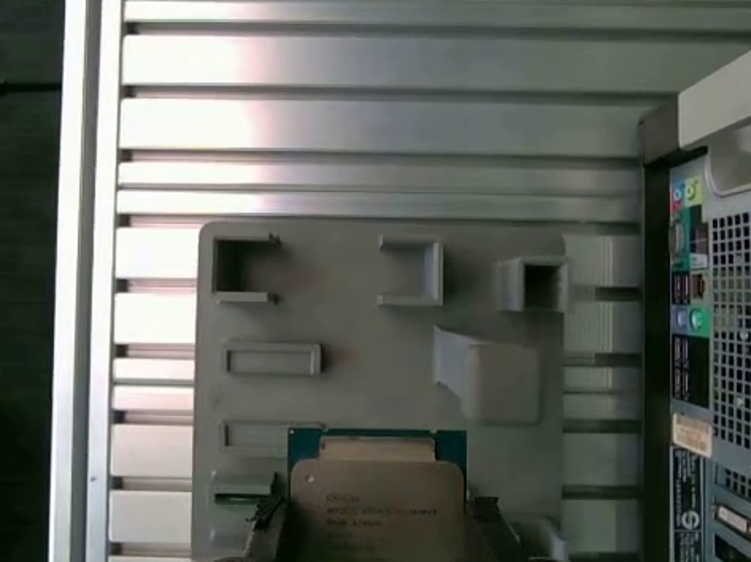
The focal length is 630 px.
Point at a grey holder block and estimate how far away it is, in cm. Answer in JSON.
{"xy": [494, 378], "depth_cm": 23.3}
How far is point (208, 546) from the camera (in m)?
0.365
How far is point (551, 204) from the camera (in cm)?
38.1
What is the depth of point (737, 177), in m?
0.300
